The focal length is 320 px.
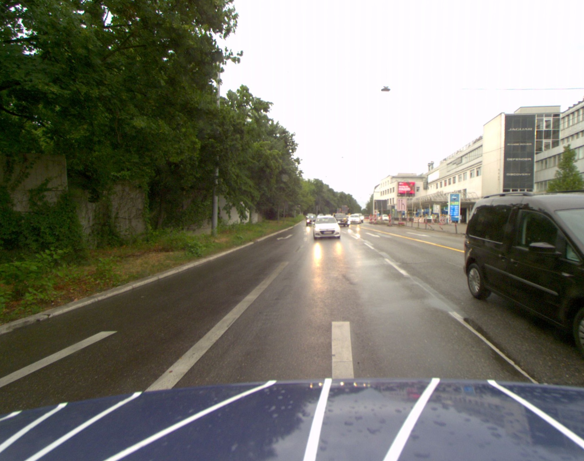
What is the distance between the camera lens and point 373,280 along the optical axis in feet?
25.9

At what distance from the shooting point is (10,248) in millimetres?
8849

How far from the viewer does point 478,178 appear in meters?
60.7

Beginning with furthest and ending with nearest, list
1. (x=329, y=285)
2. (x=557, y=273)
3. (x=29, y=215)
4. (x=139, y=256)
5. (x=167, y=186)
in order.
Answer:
(x=167, y=186)
(x=139, y=256)
(x=29, y=215)
(x=329, y=285)
(x=557, y=273)

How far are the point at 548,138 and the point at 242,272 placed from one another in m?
60.6

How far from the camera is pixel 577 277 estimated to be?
2.87 m

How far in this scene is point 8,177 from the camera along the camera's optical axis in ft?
29.3

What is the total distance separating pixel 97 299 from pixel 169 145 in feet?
15.5

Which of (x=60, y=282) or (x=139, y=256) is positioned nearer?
(x=60, y=282)

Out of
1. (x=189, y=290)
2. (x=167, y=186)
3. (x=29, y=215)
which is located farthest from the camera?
(x=167, y=186)

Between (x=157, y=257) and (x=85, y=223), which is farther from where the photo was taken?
(x=85, y=223)

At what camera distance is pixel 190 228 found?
64.2 ft

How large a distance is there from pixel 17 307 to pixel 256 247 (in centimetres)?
1105

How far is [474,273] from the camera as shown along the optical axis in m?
5.36

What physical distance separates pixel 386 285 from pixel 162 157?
7.04 m

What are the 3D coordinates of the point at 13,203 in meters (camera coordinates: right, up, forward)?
(-6.98, 0.72, 9.03)

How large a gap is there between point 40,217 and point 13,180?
106 centimetres

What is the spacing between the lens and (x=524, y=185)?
48785mm

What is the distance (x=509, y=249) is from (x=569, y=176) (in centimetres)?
4320

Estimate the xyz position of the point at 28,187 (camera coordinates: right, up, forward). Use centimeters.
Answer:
(-679, 113, 922)

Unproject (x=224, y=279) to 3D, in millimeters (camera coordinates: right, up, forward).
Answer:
(-1779, -1347, 9095)

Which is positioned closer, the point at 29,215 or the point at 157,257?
the point at 29,215

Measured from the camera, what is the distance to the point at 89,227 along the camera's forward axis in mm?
13089
